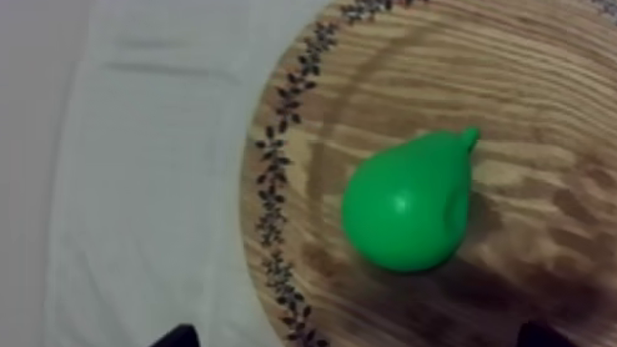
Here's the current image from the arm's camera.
Query: is the pear at pixel <407, 189> thinner than 3.8 centimeters across
Result: No
Query: how far between the pear at pixel <407, 189> and the wooden board at pixel <547, 61>
Reply in plain English.
Result: A straight line from the pear at pixel <407, 189> to the wooden board at pixel <547, 61> would be 12.8 centimeters long.
